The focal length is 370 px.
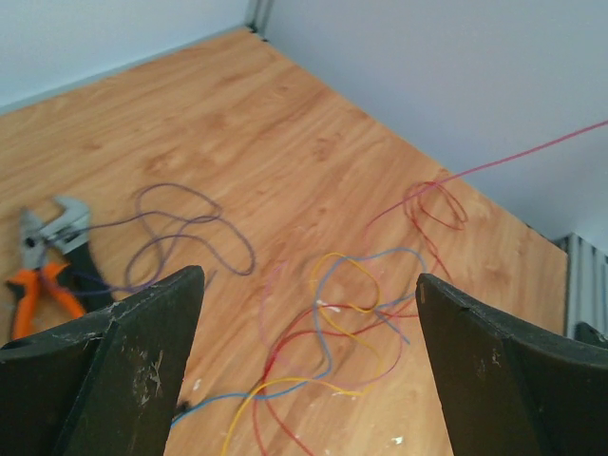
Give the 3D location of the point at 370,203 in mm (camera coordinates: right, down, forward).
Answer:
(85, -39, 528)

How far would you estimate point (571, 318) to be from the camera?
541 mm

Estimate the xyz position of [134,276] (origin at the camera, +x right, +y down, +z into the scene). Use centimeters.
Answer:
(-16.7, 4.3, 35.2)

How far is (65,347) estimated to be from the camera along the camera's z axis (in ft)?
0.232

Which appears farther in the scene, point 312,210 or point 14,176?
point 312,210

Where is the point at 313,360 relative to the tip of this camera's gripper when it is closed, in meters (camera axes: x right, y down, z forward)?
(0.004, 0.109, 0.217)

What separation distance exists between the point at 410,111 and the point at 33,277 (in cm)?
63.4

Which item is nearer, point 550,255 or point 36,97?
point 36,97

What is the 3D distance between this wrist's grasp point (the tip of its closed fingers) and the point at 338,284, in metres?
0.285

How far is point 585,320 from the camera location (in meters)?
0.550

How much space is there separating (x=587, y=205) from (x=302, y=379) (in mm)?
603

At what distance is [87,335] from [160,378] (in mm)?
37

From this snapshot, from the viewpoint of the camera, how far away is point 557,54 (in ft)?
1.783

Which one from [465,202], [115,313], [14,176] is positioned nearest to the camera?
[115,313]

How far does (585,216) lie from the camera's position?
2.151 ft

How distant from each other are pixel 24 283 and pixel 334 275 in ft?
0.968

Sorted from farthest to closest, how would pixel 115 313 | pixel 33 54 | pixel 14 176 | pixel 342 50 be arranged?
pixel 342 50 > pixel 33 54 > pixel 14 176 > pixel 115 313

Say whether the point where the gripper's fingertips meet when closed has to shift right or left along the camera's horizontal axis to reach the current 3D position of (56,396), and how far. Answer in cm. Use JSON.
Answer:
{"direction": "left", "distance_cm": 4.4}

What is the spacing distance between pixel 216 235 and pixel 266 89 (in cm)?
30.2

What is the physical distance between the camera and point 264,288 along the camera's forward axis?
39.3 cm

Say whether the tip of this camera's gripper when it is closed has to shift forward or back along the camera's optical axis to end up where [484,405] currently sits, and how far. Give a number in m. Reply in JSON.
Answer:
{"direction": "back", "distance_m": 0.060}

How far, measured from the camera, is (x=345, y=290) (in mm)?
428

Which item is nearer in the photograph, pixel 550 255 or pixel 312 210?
pixel 312 210

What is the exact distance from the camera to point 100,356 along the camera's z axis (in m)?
0.078

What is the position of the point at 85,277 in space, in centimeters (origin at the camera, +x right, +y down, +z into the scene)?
(-19.9, 4.1, 32.6)

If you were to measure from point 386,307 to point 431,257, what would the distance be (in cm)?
12.0

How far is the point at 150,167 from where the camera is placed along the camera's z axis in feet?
1.415
